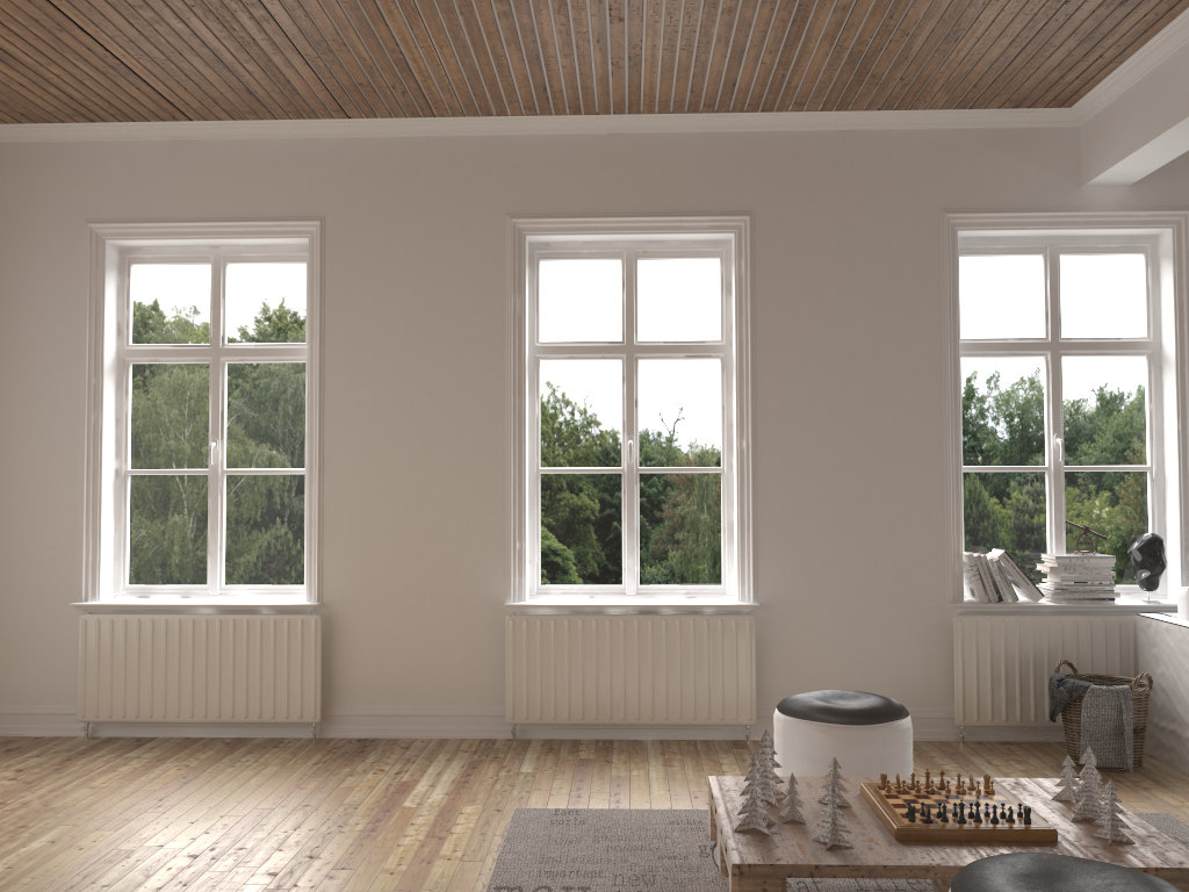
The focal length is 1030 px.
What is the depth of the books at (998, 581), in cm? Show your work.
Edge pixels: (987, 555), (1006, 601)
Real size ≈ 24.6 cm
Apparent size = √((1006 - 987)² + (601 - 555)²) = 50 px
Distance from the camera = focal length · real size / apparent size = 1030 · 24.6 / 50 = 506.8 cm
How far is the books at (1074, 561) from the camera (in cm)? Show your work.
Edge pixels: (1042, 560), (1115, 560)
Real size ≈ 36.6 cm
Apparent size = 1115 - 1042 = 73 px
Distance from the camera = focal length · real size / apparent size = 1030 · 36.6 / 73 = 516.4 cm
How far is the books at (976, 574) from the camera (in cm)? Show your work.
Edge pixels: (966, 552), (982, 602)
Real size ≈ 26.3 cm
Apparent size = √((982 - 966)² + (602 - 552)²) = 52 px
Distance from the camera = focal length · real size / apparent size = 1030 · 26.3 / 52 = 520.9 cm
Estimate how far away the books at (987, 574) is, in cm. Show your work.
Edge pixels: (974, 553), (990, 603)
Real size ≈ 26.1 cm
Apparent size = √((990 - 974)² + (603 - 553)²) = 52 px
Distance from the camera = focal length · real size / apparent size = 1030 · 26.1 / 52 = 517.0 cm
